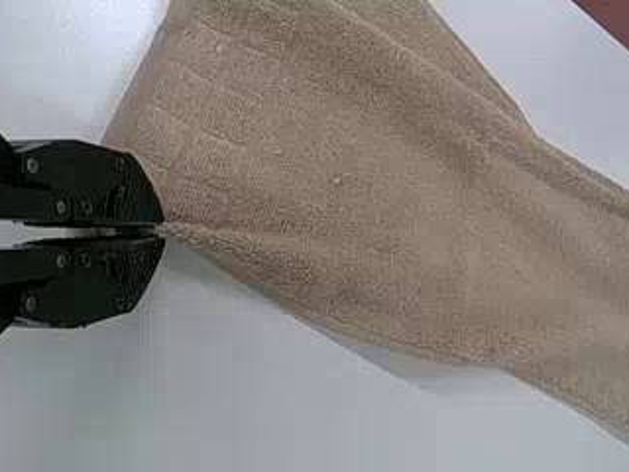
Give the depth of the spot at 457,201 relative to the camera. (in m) Somewhere near 0.275 m.
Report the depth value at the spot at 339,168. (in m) Its depth is about 0.242 m.
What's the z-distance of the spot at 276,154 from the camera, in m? About 0.228 m.
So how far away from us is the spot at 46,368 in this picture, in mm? Maybe 166 mm.
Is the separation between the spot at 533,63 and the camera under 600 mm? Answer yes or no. Yes
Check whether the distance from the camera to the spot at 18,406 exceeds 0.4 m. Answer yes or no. No
